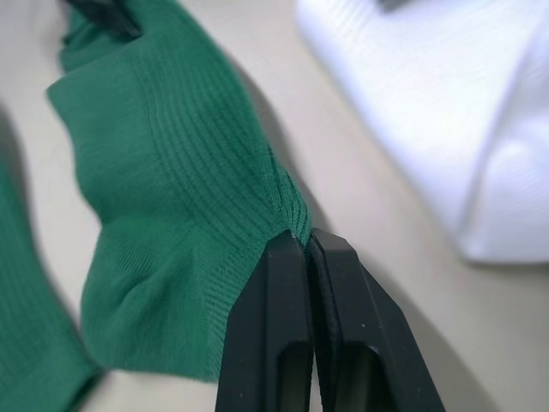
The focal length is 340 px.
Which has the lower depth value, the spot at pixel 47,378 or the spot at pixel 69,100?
The spot at pixel 47,378.

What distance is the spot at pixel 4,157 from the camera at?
Roughly 16.4 cm.

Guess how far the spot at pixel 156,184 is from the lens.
Roughly 11.8 cm.

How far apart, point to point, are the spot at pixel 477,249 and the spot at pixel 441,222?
Roughly 1.2 cm.

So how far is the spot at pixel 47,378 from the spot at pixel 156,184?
Roughly 8.0 cm.

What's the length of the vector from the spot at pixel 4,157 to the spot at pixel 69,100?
Roughly 4.7 cm.

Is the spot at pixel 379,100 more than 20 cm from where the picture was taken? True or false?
False.

